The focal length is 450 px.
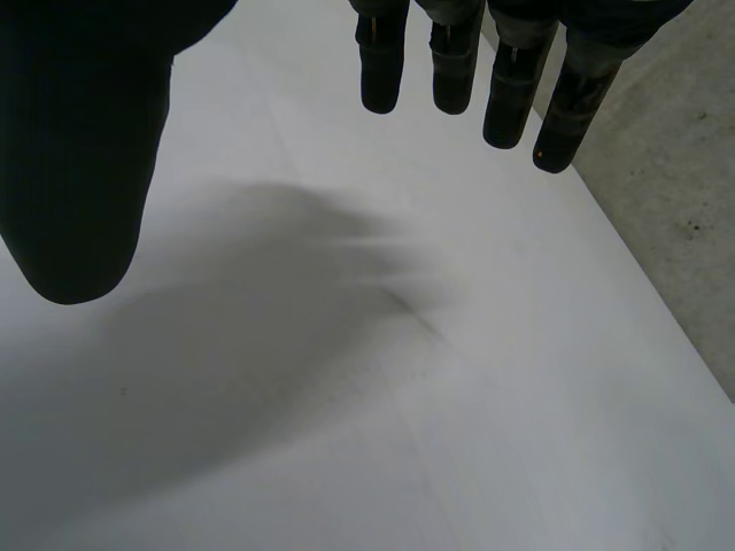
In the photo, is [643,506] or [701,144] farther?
[701,144]

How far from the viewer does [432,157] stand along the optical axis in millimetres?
337

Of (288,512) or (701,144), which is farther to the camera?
(701,144)

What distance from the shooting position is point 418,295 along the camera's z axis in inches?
9.35

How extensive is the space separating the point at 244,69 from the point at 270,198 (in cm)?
8.7

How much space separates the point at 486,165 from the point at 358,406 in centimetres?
28.9

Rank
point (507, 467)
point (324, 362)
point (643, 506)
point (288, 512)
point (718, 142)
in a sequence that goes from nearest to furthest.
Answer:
1. point (288, 512)
2. point (324, 362)
3. point (507, 467)
4. point (643, 506)
5. point (718, 142)

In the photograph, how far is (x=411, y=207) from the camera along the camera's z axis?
0.919ft

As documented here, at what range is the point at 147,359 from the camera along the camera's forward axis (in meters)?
0.135

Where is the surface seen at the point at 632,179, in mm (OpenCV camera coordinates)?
(361, -124, 603)

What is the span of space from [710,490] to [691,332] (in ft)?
0.907

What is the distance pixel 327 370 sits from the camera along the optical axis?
6.93 inches

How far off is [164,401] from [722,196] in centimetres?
64.8

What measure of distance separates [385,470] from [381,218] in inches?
5.27

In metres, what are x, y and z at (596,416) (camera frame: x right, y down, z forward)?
(0.152, 0.094, 0.293)

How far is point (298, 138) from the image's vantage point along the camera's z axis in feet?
0.795

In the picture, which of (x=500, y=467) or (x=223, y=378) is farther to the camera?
(x=500, y=467)

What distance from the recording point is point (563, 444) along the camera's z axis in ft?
0.824

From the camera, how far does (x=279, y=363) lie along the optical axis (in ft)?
0.537

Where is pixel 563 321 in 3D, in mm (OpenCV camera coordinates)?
(148, 37, 334)

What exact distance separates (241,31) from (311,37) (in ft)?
0.226

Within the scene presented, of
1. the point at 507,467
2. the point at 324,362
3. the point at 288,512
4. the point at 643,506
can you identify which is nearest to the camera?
the point at 288,512

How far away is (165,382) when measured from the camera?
0.135 meters
